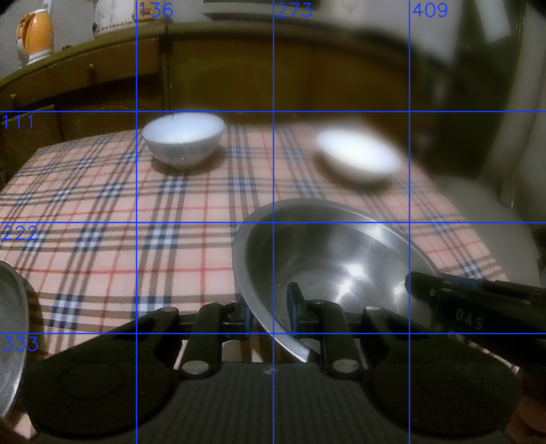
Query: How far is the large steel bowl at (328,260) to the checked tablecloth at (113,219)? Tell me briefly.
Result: About 27.4 cm apart.
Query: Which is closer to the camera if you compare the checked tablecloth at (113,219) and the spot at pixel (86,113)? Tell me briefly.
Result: Pretty sure it's the checked tablecloth at (113,219).
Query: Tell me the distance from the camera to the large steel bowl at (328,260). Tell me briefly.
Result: The large steel bowl at (328,260) sits about 21.5 cm away.
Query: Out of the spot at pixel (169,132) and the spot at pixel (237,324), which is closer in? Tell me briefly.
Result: The spot at pixel (237,324).
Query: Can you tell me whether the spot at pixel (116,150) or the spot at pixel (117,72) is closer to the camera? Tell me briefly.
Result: The spot at pixel (116,150), by the look of it.
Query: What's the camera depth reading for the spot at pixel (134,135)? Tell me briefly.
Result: 47.4 cm from the camera.
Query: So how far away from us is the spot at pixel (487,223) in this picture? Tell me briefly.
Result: Close to 125.1 cm.
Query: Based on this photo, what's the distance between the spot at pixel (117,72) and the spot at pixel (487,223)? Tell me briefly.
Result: 205.1 cm
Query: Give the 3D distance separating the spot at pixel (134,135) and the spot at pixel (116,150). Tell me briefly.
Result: It comes to 7.2 cm.
